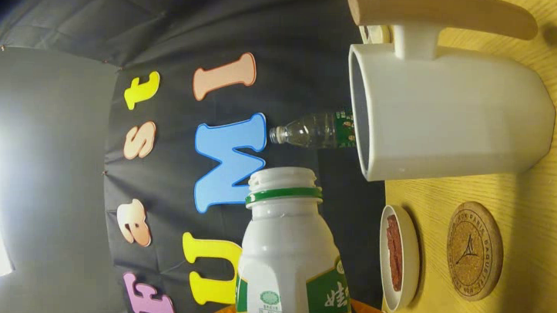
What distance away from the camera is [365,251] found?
0.667 metres

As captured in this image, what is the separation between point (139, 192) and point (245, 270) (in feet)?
3.396

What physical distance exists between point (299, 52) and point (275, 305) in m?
0.895

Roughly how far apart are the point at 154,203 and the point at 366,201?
2.600ft

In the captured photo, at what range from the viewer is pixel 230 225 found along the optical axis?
2.654 ft

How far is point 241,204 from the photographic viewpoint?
80.9 centimetres

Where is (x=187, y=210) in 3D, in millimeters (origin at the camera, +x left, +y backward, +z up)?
(337, -866, -214)

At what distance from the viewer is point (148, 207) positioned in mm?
924

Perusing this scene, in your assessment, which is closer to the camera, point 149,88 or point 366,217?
point 366,217

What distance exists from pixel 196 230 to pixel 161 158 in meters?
0.355

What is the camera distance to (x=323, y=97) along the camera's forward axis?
0.779m

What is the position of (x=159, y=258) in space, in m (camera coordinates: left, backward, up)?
(0.504, -0.880, -0.451)

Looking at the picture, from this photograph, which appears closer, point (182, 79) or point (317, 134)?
point (317, 134)

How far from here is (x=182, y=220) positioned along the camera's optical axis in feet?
2.843

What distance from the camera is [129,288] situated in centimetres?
91.2

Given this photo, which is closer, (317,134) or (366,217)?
(317,134)

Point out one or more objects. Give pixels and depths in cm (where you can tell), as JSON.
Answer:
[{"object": "wooden handle", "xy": [439, 8]}, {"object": "clear plastic bottle", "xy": [312, 131]}, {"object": "white bottle", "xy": [293, 301], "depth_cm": 8.1}, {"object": "round cork coaster", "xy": [474, 251]}, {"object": "small white dish", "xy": [400, 258]}, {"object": "white cup", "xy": [451, 119]}]

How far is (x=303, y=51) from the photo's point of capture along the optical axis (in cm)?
82.1
